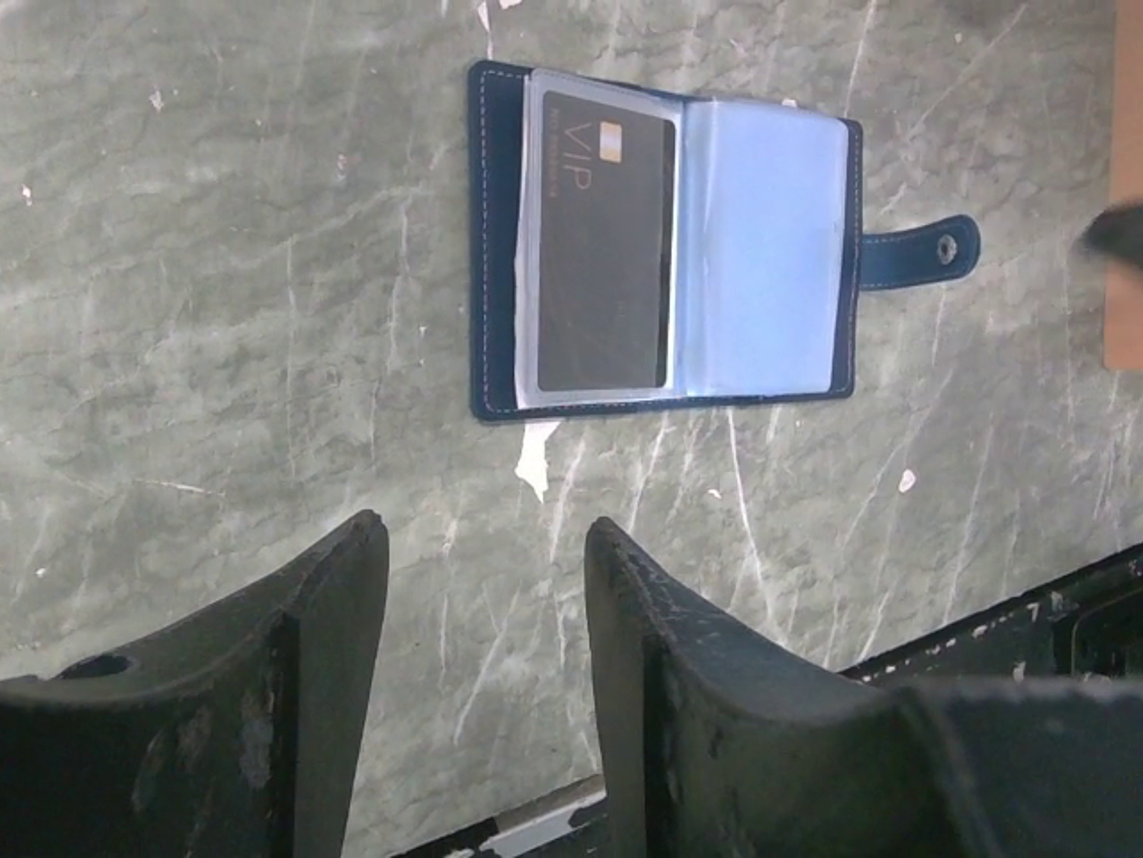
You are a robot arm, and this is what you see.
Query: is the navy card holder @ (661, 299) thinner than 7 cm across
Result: No.
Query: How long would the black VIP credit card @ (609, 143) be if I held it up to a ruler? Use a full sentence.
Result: The span of the black VIP credit card @ (609, 143) along its longest direction is 8.5 cm.
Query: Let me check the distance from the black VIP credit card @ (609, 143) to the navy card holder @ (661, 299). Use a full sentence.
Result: A string stretched from the black VIP credit card @ (609, 143) to the navy card holder @ (661, 299) would measure 5.1 cm.
